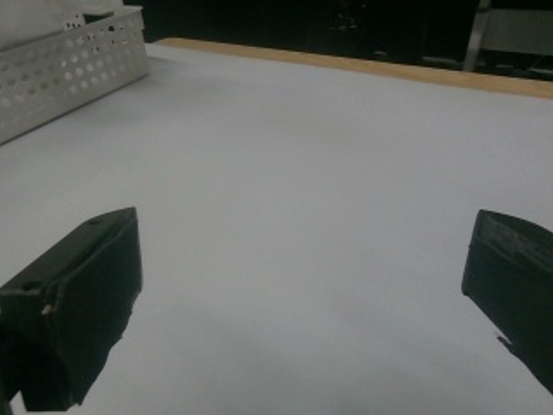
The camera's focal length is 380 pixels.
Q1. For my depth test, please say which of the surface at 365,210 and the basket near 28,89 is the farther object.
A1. The basket near 28,89 is further.

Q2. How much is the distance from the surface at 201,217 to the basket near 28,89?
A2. Straight line: 27.2 centimetres.

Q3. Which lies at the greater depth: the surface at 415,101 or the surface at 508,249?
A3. The more distant is the surface at 415,101.

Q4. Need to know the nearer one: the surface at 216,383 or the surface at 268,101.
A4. The surface at 216,383 is closer to the camera.

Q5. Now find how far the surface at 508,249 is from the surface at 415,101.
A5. It comes to 34.2 centimetres.

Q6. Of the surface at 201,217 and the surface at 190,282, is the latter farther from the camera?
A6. no

